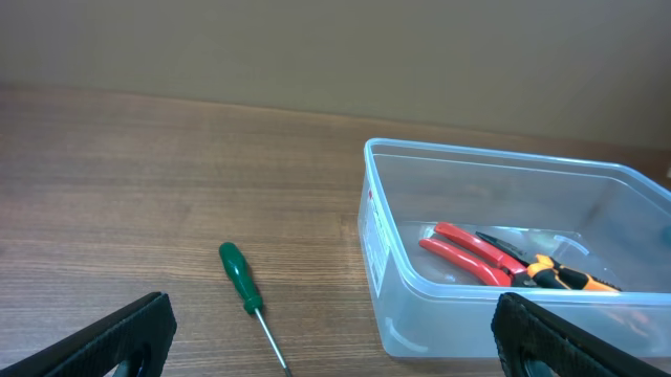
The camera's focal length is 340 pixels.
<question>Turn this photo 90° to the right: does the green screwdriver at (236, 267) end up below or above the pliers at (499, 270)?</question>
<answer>Above.</answer>
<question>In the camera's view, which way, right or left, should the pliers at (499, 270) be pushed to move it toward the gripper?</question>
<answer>Left.</answer>
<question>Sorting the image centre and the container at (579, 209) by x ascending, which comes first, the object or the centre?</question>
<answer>The centre.</answer>
